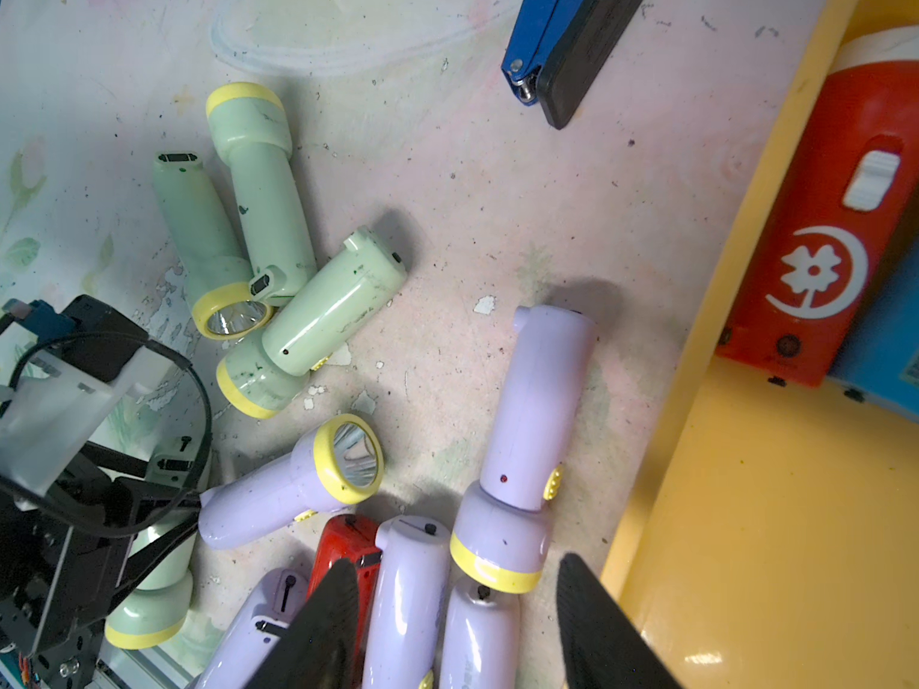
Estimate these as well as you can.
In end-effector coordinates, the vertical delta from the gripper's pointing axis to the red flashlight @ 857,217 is 60 mm up.
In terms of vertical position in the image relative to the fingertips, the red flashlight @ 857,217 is further up.
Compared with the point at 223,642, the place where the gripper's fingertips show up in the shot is higher.
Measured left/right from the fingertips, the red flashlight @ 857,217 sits 146 mm right.
